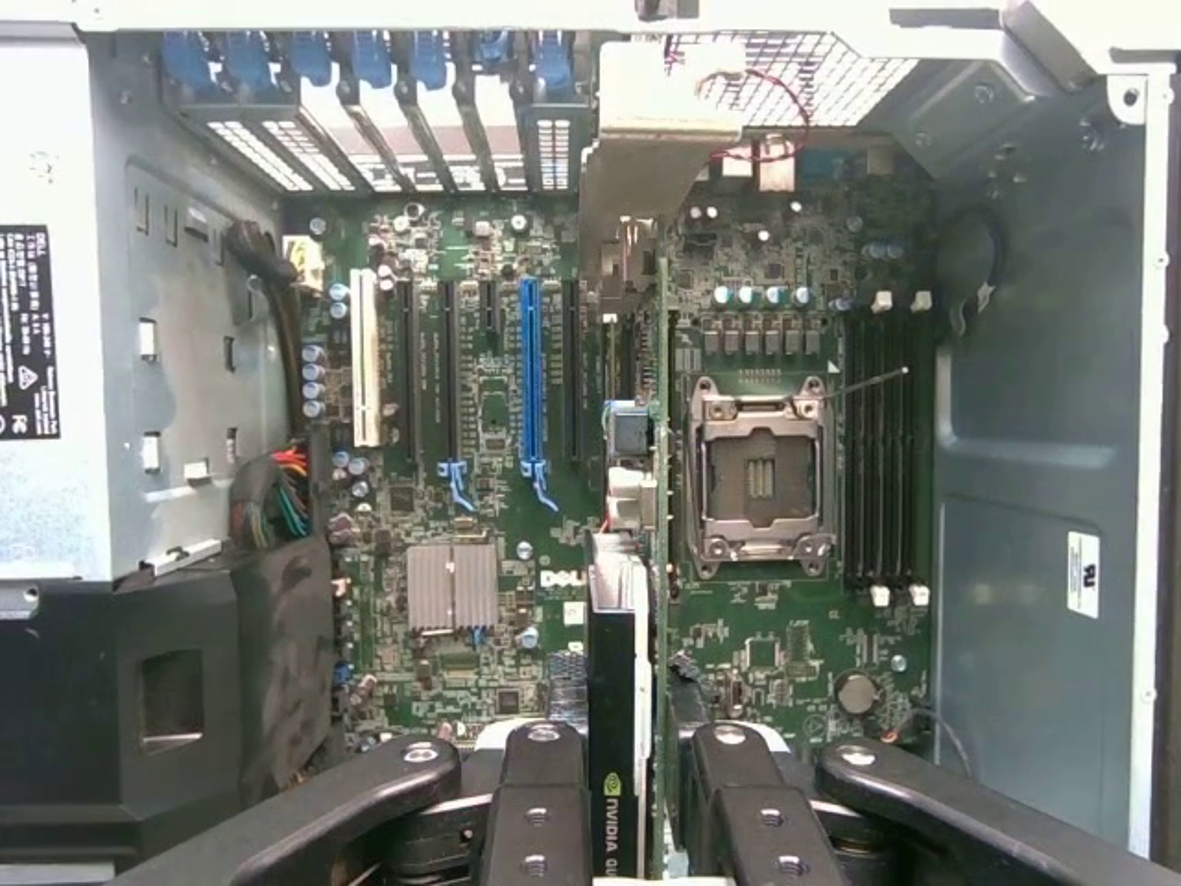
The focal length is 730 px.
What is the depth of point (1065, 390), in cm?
27.8
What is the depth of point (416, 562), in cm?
36.5
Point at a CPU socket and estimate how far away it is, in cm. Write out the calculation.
Position in the image: (761, 497)
Opposite edges: (761, 395), (761, 560)
Size in the image = 560 - 395 = 165 px
True size ≈ 8.4 cm
Depth = focal length × true size / size in the image = 730 × 8.4 / 165 = 37.2 cm
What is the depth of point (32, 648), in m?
0.220
